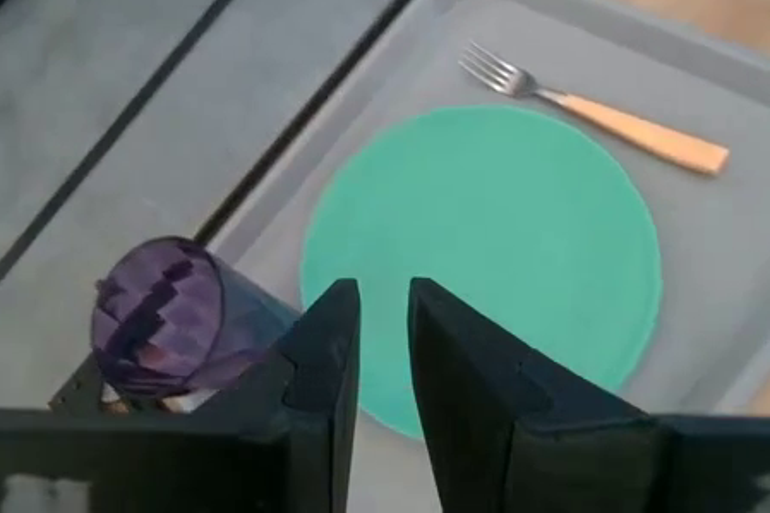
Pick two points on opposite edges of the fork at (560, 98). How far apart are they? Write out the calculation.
True size ~ 20.8 cm
Endpoints: (462, 58), (722, 166)
Size in the image = sqrt((722 - 462)**2 + (166 - 58)**2) = 282 px
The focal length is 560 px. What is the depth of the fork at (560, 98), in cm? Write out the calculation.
Distance = focal length * true size / size in the image = 560 * 20.8 / 282 = 41.3 cm
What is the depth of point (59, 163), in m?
2.008
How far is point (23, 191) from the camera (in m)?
2.041
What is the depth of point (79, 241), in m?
1.838
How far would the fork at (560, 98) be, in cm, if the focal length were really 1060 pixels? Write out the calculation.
Distance = focal length * true size / size in the image = 1060 * 20.8 / 282 = 78.2 cm
